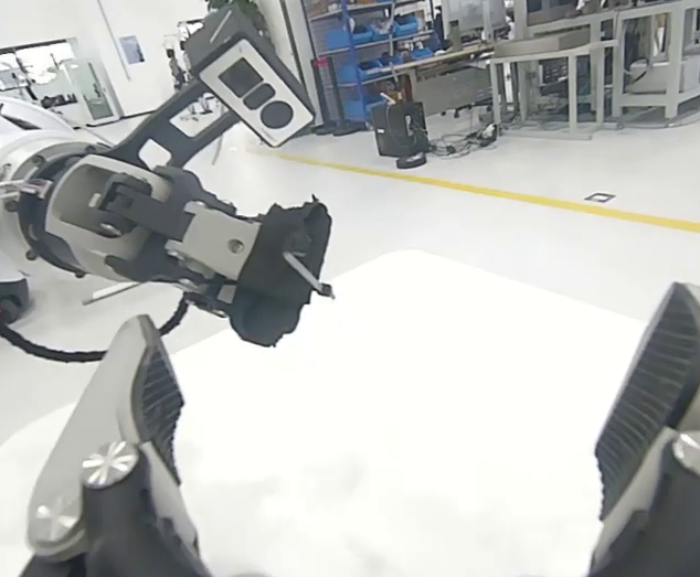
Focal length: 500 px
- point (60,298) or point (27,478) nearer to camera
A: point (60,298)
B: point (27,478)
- B
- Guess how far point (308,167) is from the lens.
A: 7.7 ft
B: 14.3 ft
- B
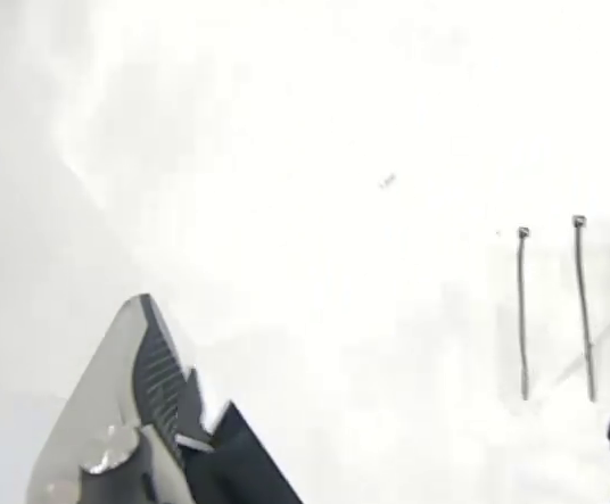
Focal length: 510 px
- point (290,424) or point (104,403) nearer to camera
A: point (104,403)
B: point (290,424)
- A
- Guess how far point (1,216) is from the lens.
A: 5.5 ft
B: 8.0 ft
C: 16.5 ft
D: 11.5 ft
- B
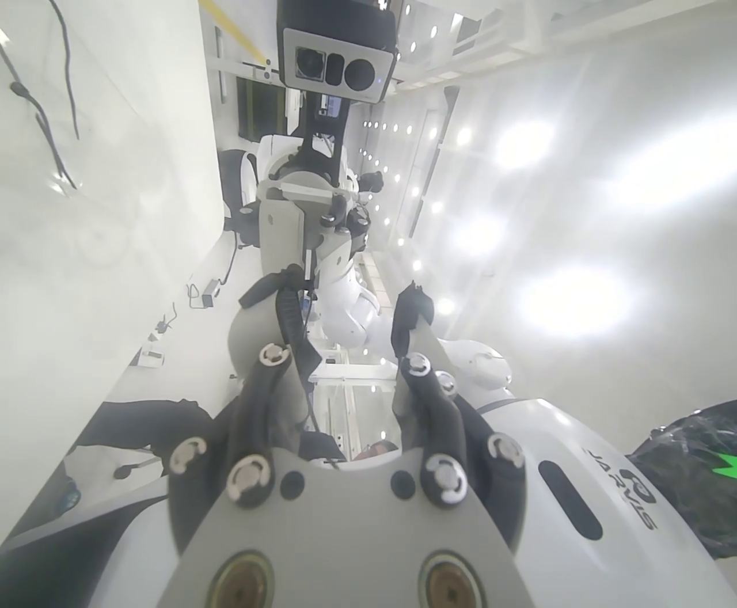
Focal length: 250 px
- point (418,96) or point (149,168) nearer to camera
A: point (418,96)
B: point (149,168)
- B
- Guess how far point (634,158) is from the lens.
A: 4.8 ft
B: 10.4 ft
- B
